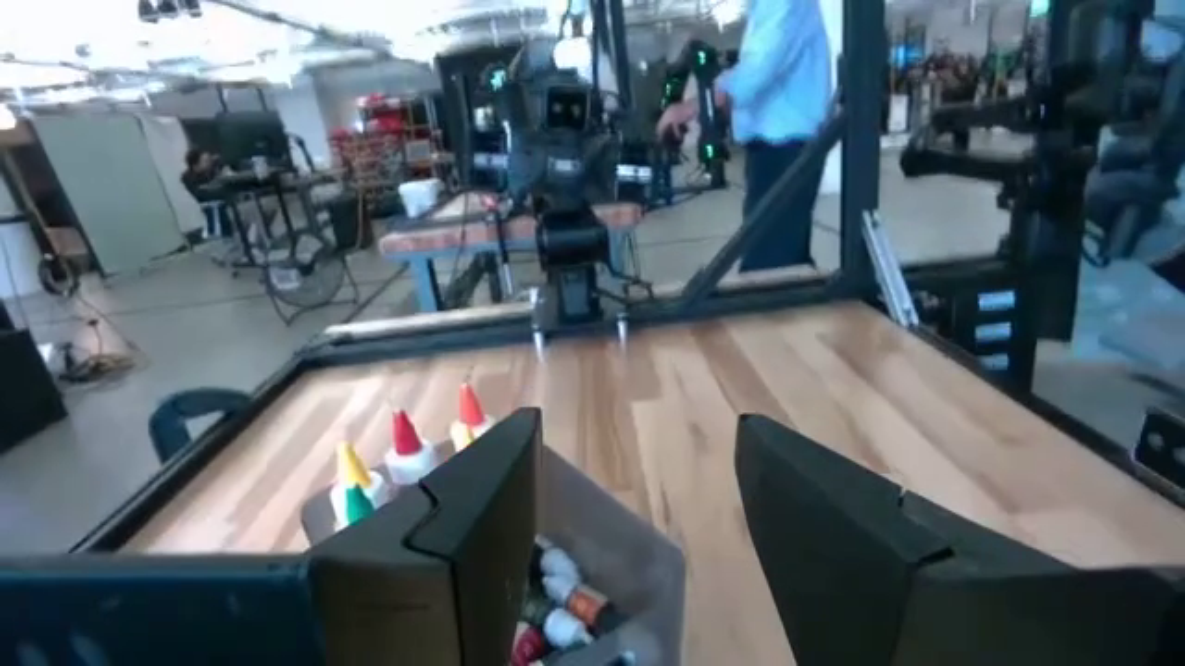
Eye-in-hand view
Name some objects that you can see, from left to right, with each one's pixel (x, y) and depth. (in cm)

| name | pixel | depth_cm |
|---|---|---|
| black chair | [169, 435] | 63.0 |
| black monitor | [243, 135] | 431.1 |
| small paint bottle | [410, 457] | 33.8 |
| wooden workbench | [461, 213] | 189.0 |
| small paint bottle | [561, 629] | 31.2 |
| small paint bottle | [600, 616] | 31.8 |
| gray plastic bin | [617, 552] | 31.1 |
| wooden workbench | [652, 419] | 53.5 |

